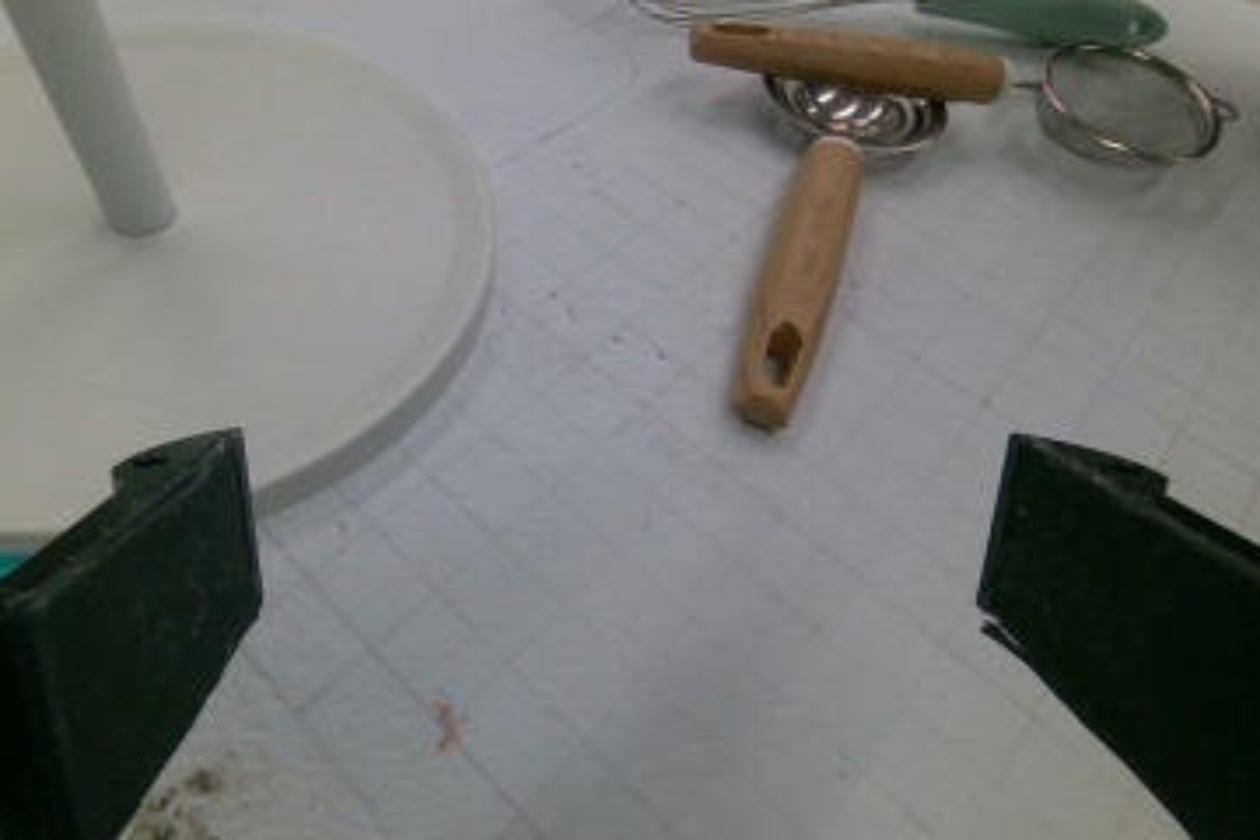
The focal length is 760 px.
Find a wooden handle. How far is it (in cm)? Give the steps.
Location: (890, 64)
Edge pixels: (690, 38), (1006, 81)
Apparent span = sqrt((1006 - 690)**2 + (81 - 38)**2) = 319 px
Actual span ~ 12.0 cm
Distance from the camera = focal length * actual span / apparent span = 760 * 12.0 / 319 = 28.6 cm
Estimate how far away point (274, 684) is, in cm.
16.1
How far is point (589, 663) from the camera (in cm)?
17.0
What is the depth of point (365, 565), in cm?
17.8
